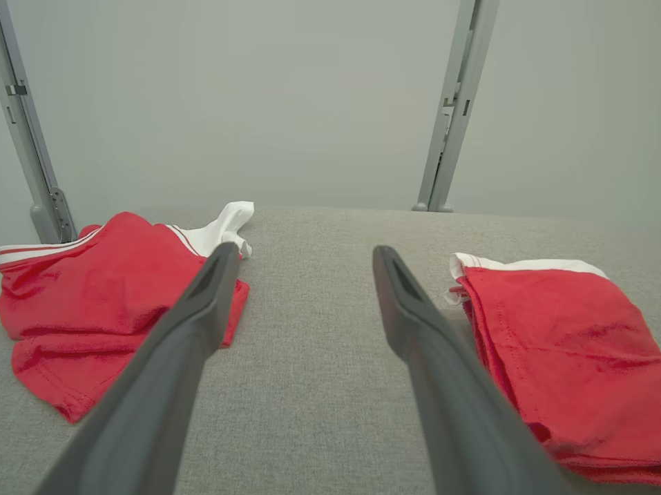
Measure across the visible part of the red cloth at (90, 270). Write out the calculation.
Real span ≈ 19.1 cm
Edges: (14, 370), (134, 215)
Apparent span = √((134 - 14)² + (370 - 215)²) = 196 px
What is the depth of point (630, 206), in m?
0.856
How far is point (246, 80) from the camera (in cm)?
75.6
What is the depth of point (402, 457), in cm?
21.2
